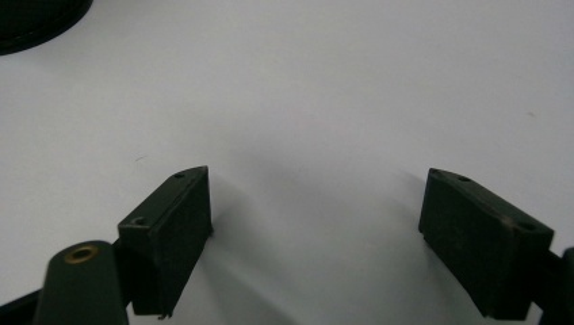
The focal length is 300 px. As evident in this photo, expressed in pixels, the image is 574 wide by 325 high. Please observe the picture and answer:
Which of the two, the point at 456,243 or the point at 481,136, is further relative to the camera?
the point at 481,136

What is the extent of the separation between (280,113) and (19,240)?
0.106m

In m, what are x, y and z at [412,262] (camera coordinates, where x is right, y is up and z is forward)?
(0.042, -0.033, 0.097)

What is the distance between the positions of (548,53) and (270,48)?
0.456 feet

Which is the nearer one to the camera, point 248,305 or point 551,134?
point 248,305

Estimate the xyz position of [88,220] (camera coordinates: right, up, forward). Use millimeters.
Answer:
(-71, -21, 105)

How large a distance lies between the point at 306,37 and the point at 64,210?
0.132m

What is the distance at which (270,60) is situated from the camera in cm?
14.4

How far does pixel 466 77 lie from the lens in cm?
13.8

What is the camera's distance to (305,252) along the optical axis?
9.9cm

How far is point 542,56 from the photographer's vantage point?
144mm

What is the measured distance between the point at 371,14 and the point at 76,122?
156 millimetres

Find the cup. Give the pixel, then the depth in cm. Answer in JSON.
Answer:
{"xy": [34, 23], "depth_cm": 15.0}

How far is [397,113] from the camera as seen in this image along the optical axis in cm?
12.8

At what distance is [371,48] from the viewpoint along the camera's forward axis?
0.148 metres

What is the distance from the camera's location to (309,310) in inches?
3.57

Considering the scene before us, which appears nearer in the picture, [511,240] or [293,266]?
[511,240]

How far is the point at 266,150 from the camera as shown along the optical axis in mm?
119
